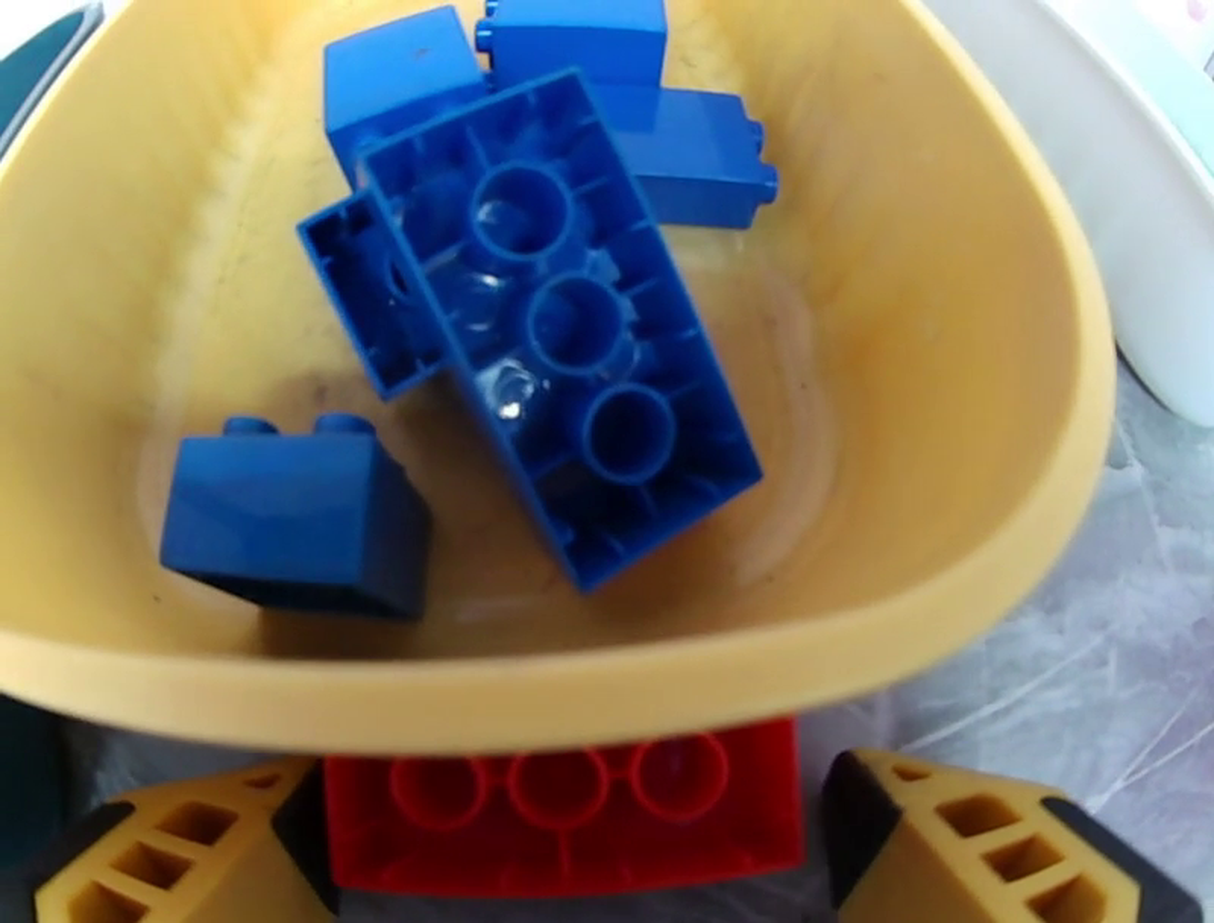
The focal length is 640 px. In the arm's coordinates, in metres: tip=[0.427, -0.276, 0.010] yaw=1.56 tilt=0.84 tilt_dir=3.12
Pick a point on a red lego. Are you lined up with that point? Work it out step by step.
Red lego: pixel (562, 812)
Going straight down, the gripper lands at: (604, 788)
Gap right in the picture ≈ -0.006 m
Gap up in the picture ≈ -0.001 m
Picture right, in the arm's axes = (cos(yaw), sin(yaw)) = (cos(1.56), sin(1.56)) = (0.011, 1.000)
Picture up, in the arm's axes = (-sin(yaw), cos(yaw)) = (-1.000, 0.011)
Move = gap right × picture right + gap up × picture up = -0.006 × (0.011, 1.000) + (-0.001) × (-1.000, 0.011) = (0.001, -0.006) m
Goal = tip + move = (0.427, -0.276) + (0.001, -0.006) = (0.428, -0.282) m
Distance to move = √(0.001² + (-0.006)²) = 0.006 m
Lined up (within 0.02 m)? 0.006 < 0.02, so yes
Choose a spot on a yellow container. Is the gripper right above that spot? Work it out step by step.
Yellow container: pixel (943, 304)
Going straight down, the gripper lands at: (604, 788)
Gap right in the picture ≈ 0.048 m
Gap up in the picture ≈ 0.065 m
Picture right, in the arm's axes = (cos(yaw), sin(yaw)) = (cos(1.56), sin(1.56)) = (0.011, 1.000)
Picture up, in the arm's axes = (-sin(yaw), cos(yaw)) = (-1.000, 0.011)
Move = gap right × picture right + gap up × picture up = 0.048 × (0.011, 1.000) + 0.065 × (-1.000, 0.011) = (-0.064, 0.049) m
Goal = tip + move = (0.427, -0.276) + (-0.064, 0.049) = (0.363, -0.227) m
Distance to move = √((-0.064)² + 0.049²) = 0.081 m
Lined up (within 0.02 m)? 0.081 ≥ 0.02, so no
